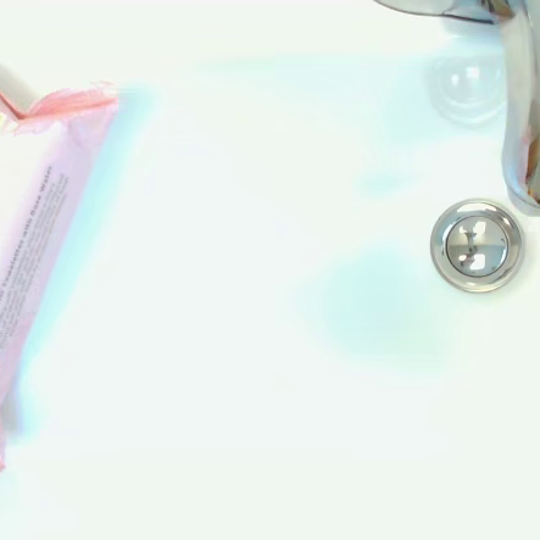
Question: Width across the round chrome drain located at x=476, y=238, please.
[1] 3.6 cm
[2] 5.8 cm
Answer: [2]

